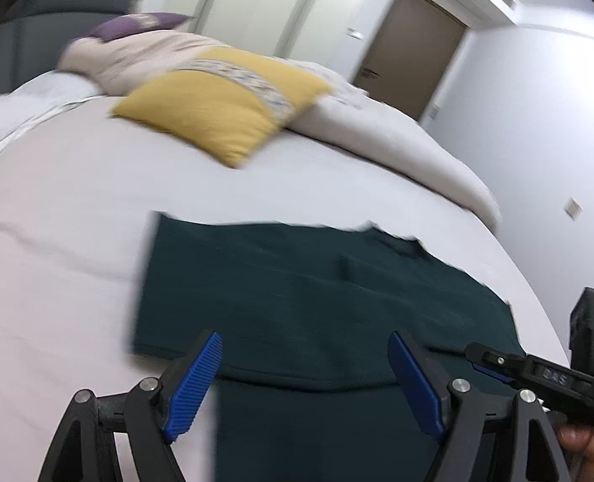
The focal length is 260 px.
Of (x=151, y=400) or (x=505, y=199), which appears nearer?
(x=151, y=400)

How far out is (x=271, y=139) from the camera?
597 millimetres

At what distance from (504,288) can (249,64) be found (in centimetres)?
79.3

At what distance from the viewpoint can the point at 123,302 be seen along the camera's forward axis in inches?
6.97

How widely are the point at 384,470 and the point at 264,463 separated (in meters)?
0.093

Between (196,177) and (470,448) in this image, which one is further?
(196,177)

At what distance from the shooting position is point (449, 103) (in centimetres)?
204.7

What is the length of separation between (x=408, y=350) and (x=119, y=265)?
0.242 metres

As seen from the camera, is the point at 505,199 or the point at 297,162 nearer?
the point at 297,162

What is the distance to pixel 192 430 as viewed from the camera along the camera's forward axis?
127 millimetres

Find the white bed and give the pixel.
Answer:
(50, 265)

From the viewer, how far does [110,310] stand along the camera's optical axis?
167mm

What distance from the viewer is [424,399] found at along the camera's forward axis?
0.065 meters

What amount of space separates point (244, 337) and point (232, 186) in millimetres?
250

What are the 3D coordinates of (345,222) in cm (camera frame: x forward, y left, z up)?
(40.6, -7.7, 3.1)

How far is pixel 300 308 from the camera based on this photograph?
22.9 cm

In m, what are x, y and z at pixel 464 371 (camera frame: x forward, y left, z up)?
(0.228, -0.197, -0.149)

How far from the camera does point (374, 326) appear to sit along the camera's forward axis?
24.1cm
